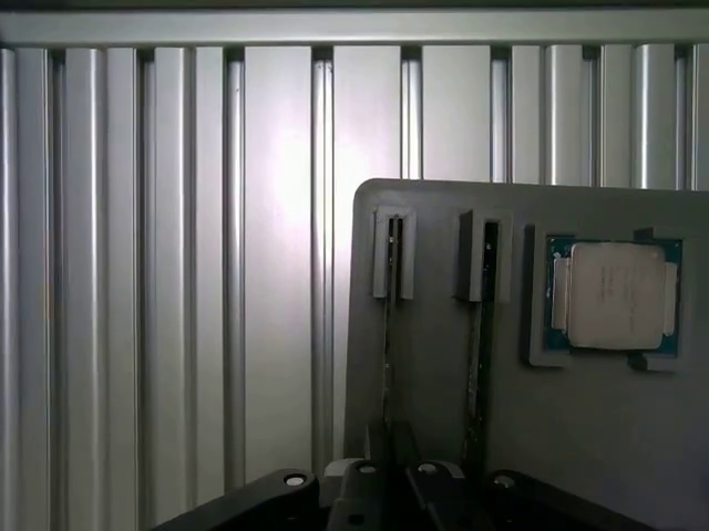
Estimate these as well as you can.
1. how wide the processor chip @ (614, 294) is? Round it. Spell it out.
Five centimetres.
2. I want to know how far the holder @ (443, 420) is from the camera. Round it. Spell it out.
Eighteen centimetres.
